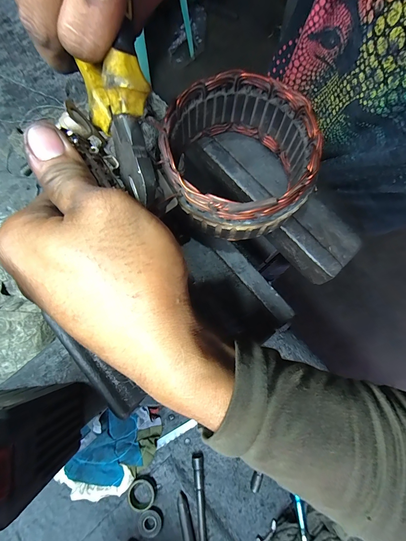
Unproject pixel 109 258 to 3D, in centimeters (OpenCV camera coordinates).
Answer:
(-3.7, -0.5, 10.5)

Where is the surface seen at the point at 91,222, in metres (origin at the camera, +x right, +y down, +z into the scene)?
(-0.044, -0.019, 0.107)

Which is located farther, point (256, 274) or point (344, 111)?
point (344, 111)

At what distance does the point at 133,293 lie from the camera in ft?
0.338

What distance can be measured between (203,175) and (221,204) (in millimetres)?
134

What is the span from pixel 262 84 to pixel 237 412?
0.213m

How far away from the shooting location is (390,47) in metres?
0.185

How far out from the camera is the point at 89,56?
0.133 m

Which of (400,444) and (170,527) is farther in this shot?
(170,527)

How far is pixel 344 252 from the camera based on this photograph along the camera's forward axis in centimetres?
22.7

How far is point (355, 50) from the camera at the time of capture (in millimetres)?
213

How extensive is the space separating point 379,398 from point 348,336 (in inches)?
53.79

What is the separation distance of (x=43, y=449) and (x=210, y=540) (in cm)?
34.5

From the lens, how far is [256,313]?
0.218 m

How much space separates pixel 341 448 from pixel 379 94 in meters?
0.244

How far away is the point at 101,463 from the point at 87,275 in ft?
1.478

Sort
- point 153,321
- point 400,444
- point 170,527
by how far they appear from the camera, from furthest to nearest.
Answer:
point 170,527
point 400,444
point 153,321

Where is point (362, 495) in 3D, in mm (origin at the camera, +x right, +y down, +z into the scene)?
(69, 97, 117)

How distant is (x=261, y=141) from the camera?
0.801 ft

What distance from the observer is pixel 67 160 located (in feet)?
0.436

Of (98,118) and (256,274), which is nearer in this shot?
(98,118)

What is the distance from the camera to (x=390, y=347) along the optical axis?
131.0 centimetres

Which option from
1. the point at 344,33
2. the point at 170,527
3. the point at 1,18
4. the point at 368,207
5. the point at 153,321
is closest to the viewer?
the point at 153,321
